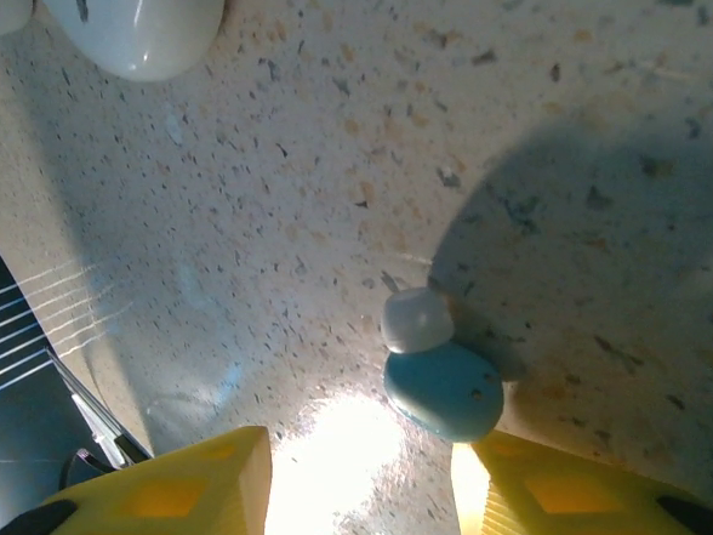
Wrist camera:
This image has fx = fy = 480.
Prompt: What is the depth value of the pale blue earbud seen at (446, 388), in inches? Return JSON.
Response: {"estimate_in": 3.0}

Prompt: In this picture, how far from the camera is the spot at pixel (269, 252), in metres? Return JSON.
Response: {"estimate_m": 0.117}

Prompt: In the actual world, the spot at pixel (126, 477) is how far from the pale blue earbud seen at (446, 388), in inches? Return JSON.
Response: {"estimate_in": 2.0}

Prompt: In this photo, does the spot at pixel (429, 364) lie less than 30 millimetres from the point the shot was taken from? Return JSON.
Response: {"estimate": false}

